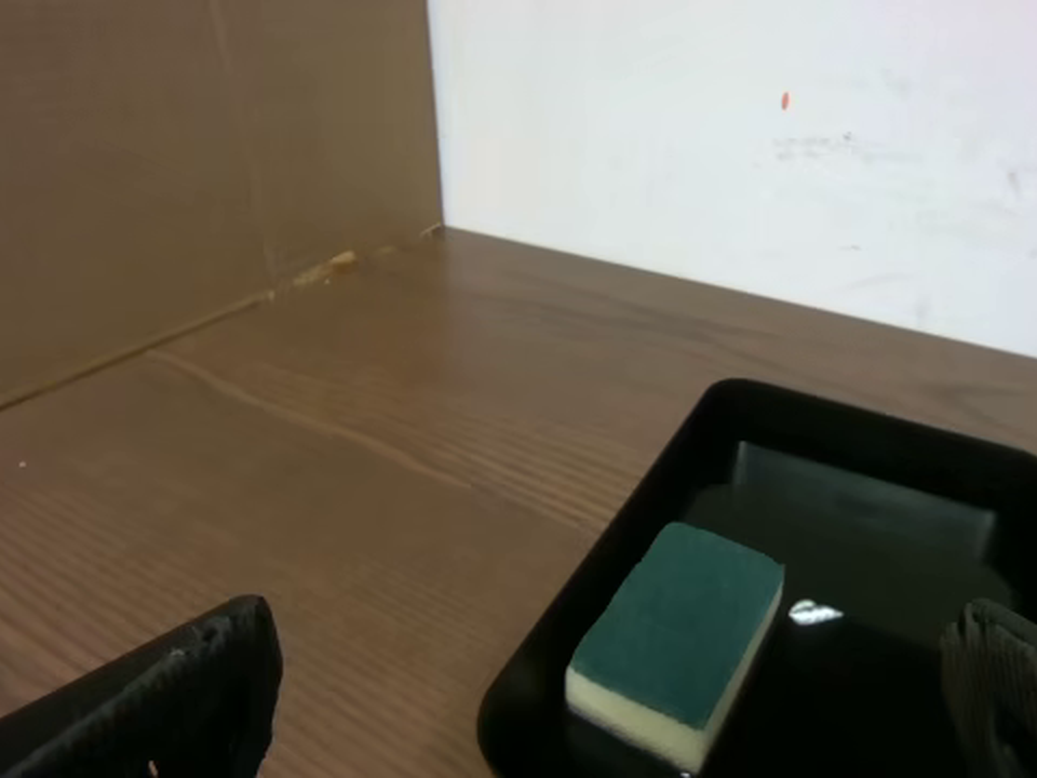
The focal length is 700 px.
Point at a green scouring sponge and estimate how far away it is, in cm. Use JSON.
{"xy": [668, 647], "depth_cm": 26.6}
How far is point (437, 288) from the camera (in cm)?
62.7
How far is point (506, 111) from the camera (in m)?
0.679
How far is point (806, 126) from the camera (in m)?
0.557
